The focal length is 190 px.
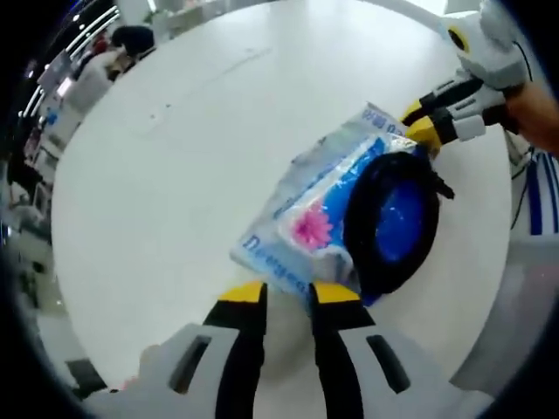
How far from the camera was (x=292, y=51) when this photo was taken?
26.5 cm

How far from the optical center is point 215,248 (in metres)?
0.159

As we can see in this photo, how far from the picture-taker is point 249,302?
8.4cm

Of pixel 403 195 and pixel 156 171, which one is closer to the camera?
pixel 403 195

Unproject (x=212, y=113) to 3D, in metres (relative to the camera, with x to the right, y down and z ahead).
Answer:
(-0.101, -0.125, 0.215)

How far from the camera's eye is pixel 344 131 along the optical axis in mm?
181

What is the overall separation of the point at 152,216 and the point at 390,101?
35.2 cm

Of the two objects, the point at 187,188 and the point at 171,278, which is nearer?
the point at 171,278

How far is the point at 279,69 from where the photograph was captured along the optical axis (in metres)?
0.242

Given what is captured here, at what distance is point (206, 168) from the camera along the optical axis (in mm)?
187

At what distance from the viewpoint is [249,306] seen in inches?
3.18

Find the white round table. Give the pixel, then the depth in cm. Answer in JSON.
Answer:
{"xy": [175, 175], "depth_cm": 18.7}

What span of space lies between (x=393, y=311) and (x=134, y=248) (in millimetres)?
285

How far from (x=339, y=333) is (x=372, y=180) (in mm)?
98

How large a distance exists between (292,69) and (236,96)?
10.5 centimetres

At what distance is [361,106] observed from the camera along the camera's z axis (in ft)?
0.681

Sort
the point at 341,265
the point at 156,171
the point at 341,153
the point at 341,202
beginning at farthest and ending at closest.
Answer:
the point at 156,171, the point at 341,153, the point at 341,202, the point at 341,265

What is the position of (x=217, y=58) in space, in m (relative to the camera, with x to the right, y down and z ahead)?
(-0.144, -0.307, 0.278)
